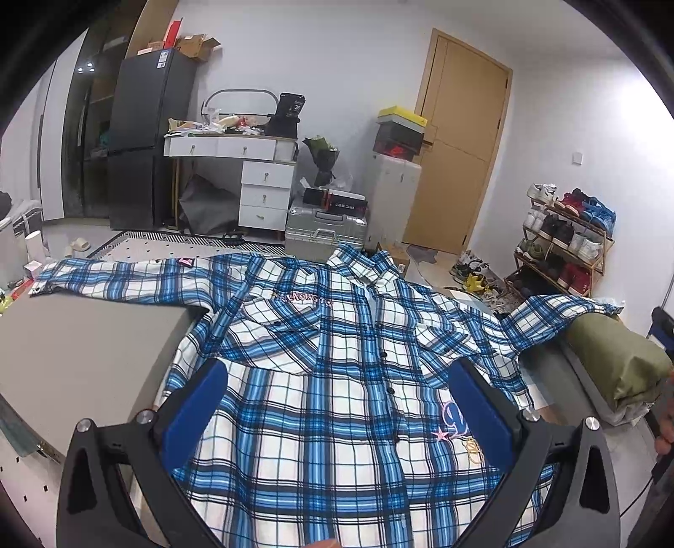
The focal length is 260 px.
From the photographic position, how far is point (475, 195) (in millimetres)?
2113

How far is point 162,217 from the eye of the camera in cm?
155.7

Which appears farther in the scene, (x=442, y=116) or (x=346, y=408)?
(x=442, y=116)

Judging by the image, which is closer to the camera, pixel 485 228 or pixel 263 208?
pixel 263 208

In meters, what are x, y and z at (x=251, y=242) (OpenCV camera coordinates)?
(-0.573, -0.291, 1.635)

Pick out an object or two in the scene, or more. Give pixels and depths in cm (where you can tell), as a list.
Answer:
- shoe rack [565,249]
- black fridge [147,126]: 112.1 cm
- metal case [324,229]: 144.2 cm
- collar [358,261]: 58.5 cm
- white desk [236,147]: 133.1 cm
- wooden door [458,139]: 184.0 cm

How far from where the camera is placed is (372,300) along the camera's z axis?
20.19 inches

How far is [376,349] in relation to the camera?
1.269 ft

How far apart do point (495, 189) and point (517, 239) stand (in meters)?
0.600

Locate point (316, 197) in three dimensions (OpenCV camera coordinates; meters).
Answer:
(-0.129, -0.525, 1.466)

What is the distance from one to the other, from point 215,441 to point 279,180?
154.2cm

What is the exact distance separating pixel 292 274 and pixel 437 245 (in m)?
2.108

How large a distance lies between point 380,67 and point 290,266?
1957 mm

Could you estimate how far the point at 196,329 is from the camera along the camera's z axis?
0.972 feet

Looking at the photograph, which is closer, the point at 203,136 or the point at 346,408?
the point at 346,408

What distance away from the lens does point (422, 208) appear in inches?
84.06

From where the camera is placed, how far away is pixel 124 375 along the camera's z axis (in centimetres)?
19.6

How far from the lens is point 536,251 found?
129.9 centimetres
